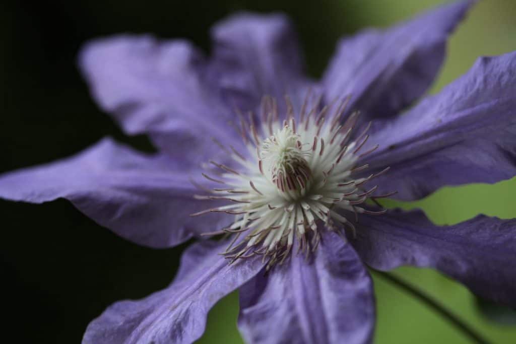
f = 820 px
40 cm: is the curved petal @ <157, 93> farther than that from the camera? (yes/no) Answer: no
Give the depth of the white flower core @ <292, 181> relative to the camera. Report lengths in cm. Tell me briefly. Answer: Looks like 16 cm.
Measure how far the curved petal @ <157, 93> and the white flower core @ <292, 181> are from each other. Report lengths in cm. Tell me briefly. Answer: Best guess: 5 cm.
how far away is the point at <486, 65> from the camera in this shot
Report lengths in cm. Tell me briefly. Answer: Around 15 cm.
